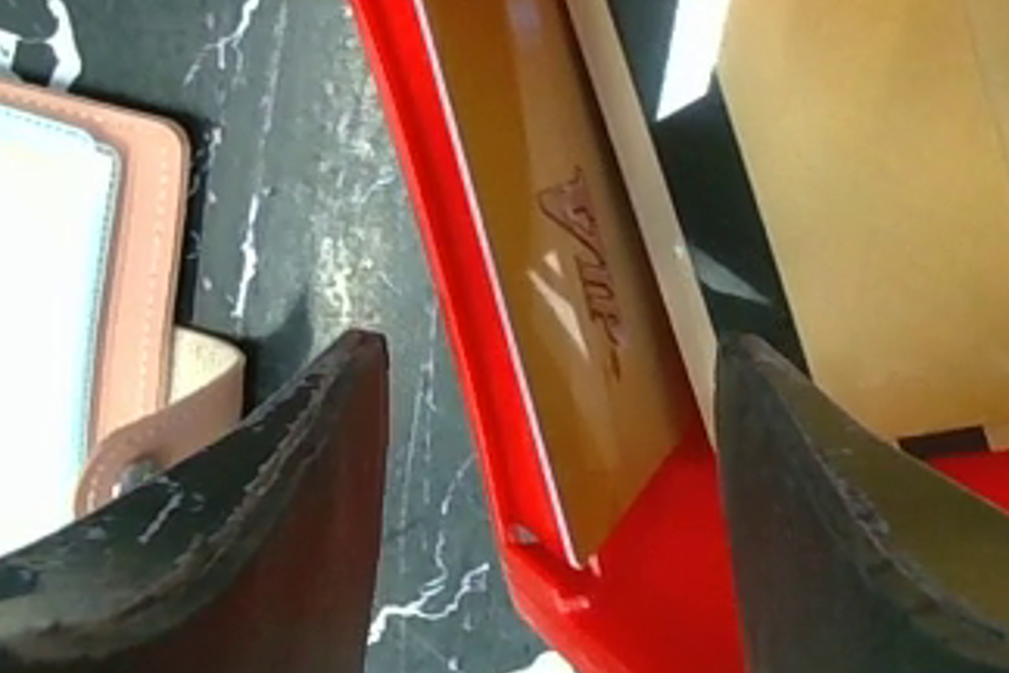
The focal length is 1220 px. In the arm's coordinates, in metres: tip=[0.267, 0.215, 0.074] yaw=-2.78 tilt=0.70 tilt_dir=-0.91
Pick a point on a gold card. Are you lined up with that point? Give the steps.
Gold card: pixel (602, 381)
Where the gripper would land, going straight down: (621, 283)
Error right in the picture ≈ -0.002 m
Error up in the picture ≈ -0.014 m
Picture right, in the arm's axes = (cos(yaw), sin(yaw)) = (cos(-2.78), sin(-2.78)) = (-0.935, -0.354)
Picture up, in the arm's axes = (-sin(yaw), cos(yaw)) = (0.354, -0.935)
Move = error right × picture right + error up × picture up = -0.002 × (-0.935, -0.354) + (-0.014) × (0.354, -0.935) = (-0.003, 0.014) m
Goal = tip + move = (0.267, 0.215) + (-0.003, 0.014) = (0.264, 0.229) m
Length of the move = √((-0.003)² + 0.014²) = 0.014 m
Lined up (within 0.02 m)? 0.014 < 0.02, so yes
